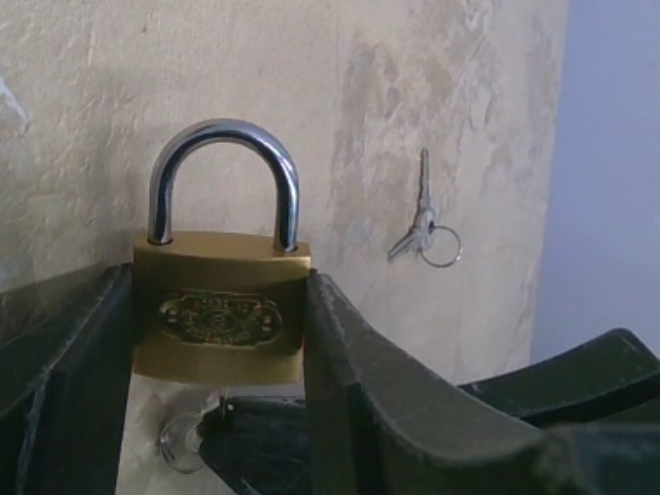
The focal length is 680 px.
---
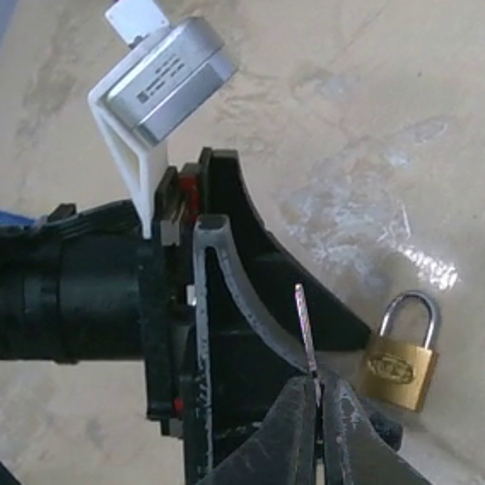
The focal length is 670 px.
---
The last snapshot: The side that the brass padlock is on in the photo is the right.
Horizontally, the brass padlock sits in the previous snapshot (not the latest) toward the left.
